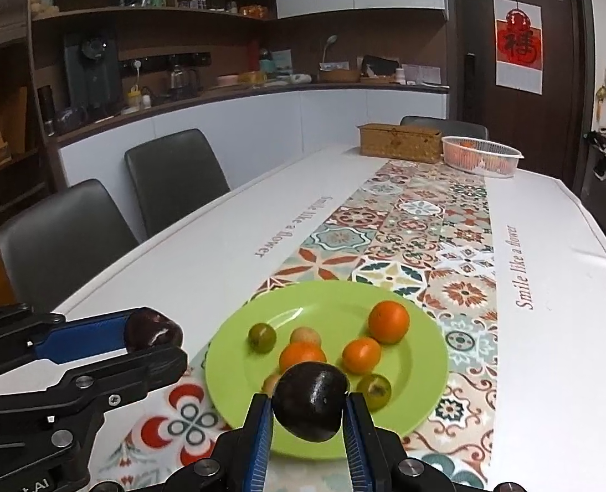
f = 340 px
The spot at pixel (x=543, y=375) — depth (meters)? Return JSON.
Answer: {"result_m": 0.258}
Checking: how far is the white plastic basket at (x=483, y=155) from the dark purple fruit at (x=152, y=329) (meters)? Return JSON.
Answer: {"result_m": 0.985}
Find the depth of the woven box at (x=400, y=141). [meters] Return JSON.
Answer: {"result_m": 1.017}
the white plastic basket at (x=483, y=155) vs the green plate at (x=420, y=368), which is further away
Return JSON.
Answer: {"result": "white plastic basket"}
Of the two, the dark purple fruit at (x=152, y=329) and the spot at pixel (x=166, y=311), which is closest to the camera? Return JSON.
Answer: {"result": "dark purple fruit at (x=152, y=329)"}
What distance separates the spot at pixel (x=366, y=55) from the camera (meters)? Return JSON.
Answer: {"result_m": 2.009}
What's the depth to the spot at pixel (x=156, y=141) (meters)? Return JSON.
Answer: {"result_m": 1.107}
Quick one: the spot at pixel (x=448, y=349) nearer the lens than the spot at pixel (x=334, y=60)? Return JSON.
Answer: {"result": true}
